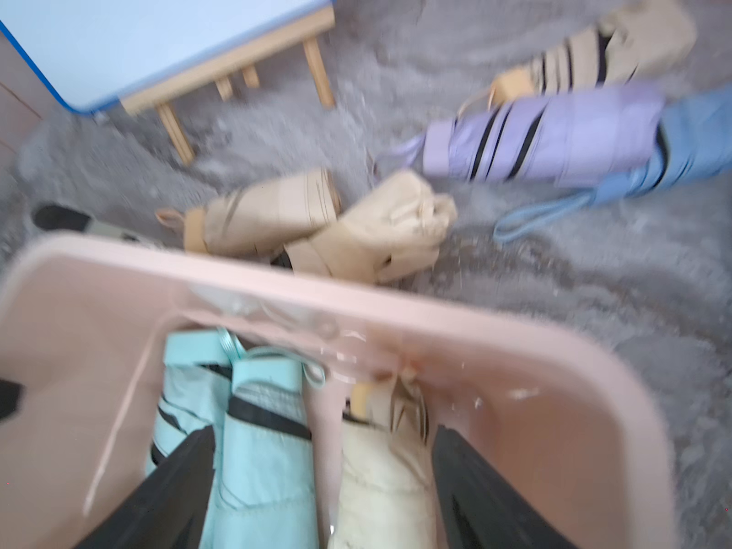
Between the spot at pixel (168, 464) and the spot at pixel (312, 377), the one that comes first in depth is the spot at pixel (168, 464).
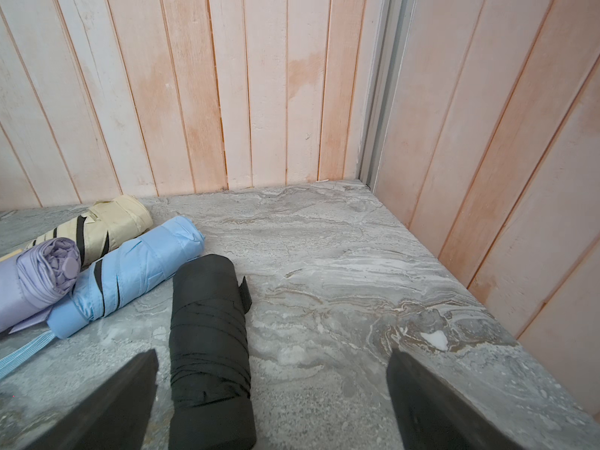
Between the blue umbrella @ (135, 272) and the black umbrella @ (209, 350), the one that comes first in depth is the black umbrella.
